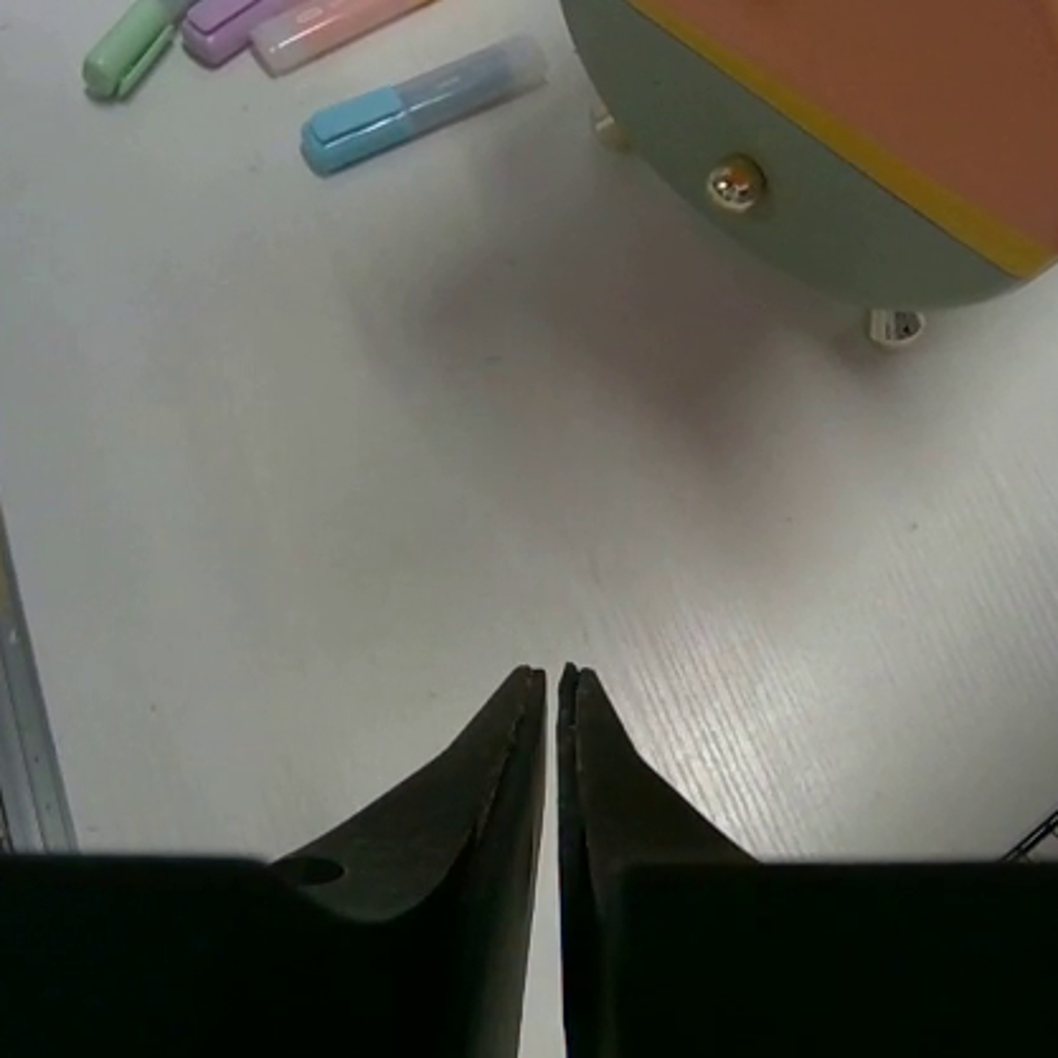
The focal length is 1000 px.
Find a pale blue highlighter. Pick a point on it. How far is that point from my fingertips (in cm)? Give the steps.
Where the fingertips would meet: pixel (552, 693), depth ≈ 14.9 cm
Pale blue highlighter: pixel (376, 123), depth ≈ 43.8 cm
Forward = object depth - fingertip depth = 43.8 - 14.9 = 28.9 cm
Right of the fingertips ≈ -9.0 cm
Down from the fingertips ≈ -22.1 cm
Straight-line distance = sqrt(forward^2 + right^2 + down^2) = sqrt(28.9^2 + (-9.0)^2 + (-22.1)^2) = 37.5 cm
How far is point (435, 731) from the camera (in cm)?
37.0
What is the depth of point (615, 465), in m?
0.408
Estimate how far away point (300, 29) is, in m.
0.452
